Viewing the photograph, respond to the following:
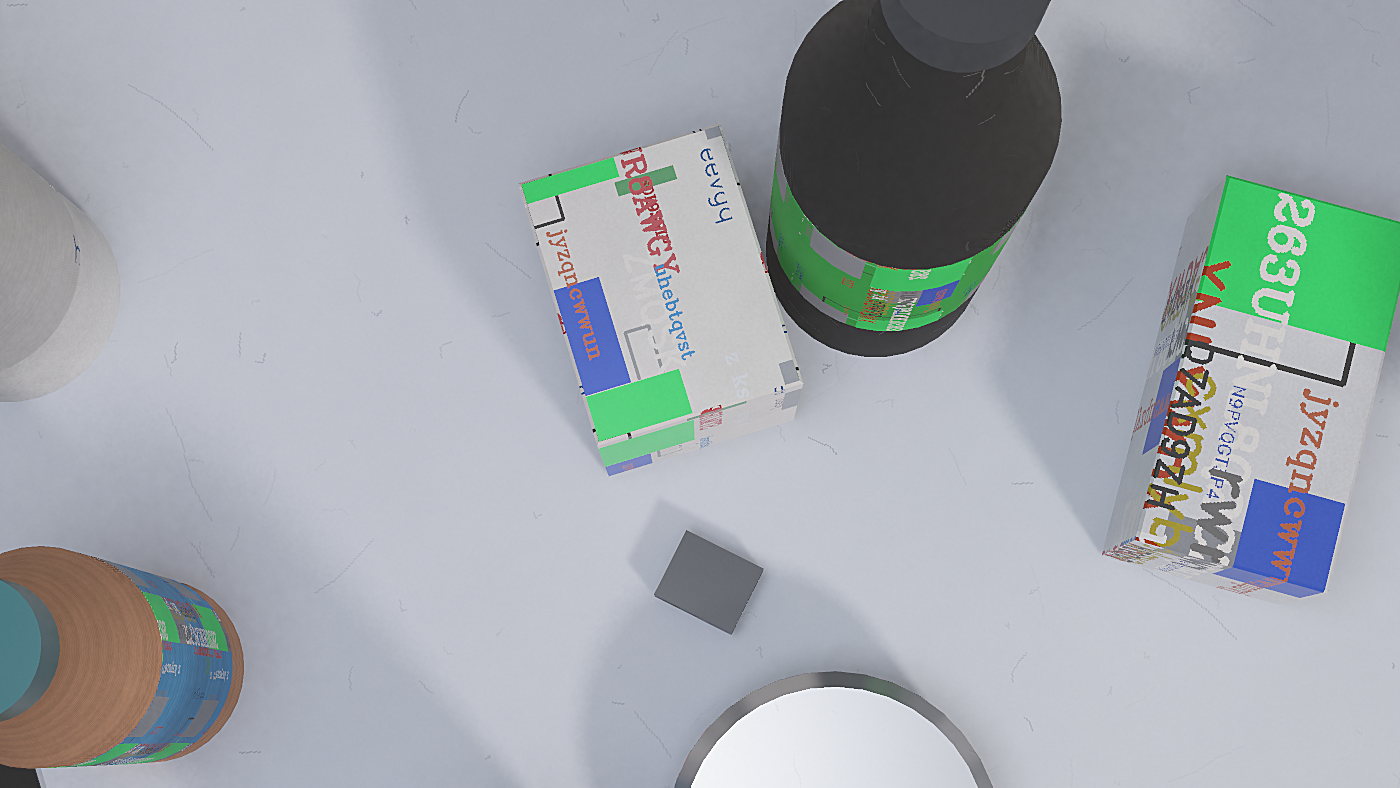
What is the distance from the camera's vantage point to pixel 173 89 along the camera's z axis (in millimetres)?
616

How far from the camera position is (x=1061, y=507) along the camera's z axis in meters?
0.597

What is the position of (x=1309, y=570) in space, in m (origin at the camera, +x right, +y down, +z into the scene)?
(0.151, 0.044, 0.546)

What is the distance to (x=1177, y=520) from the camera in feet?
1.798

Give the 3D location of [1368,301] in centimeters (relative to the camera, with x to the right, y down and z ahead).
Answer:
(16.9, -2.3, 55.6)

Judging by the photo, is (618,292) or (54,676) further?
(618,292)

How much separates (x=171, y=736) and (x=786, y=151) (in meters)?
0.212

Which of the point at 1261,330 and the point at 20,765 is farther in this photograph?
the point at 1261,330

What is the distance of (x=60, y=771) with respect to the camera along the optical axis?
58.8 cm

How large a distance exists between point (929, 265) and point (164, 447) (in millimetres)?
232

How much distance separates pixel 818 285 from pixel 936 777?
127mm

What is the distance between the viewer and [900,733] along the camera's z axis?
21.80 inches

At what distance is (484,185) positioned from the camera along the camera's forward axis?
2.007ft

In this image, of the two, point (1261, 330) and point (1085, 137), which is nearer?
point (1261, 330)

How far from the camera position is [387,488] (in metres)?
0.599

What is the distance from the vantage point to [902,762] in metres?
0.553

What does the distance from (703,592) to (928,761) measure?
7.6 centimetres
